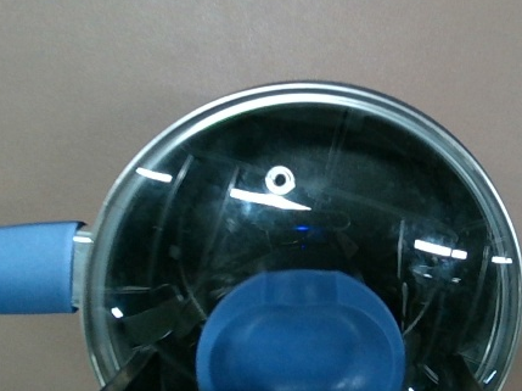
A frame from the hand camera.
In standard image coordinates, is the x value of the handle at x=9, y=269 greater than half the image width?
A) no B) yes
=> A
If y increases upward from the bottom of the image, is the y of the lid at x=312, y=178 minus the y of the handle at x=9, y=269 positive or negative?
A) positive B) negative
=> A
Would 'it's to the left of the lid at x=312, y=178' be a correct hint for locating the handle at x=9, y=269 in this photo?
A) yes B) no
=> A
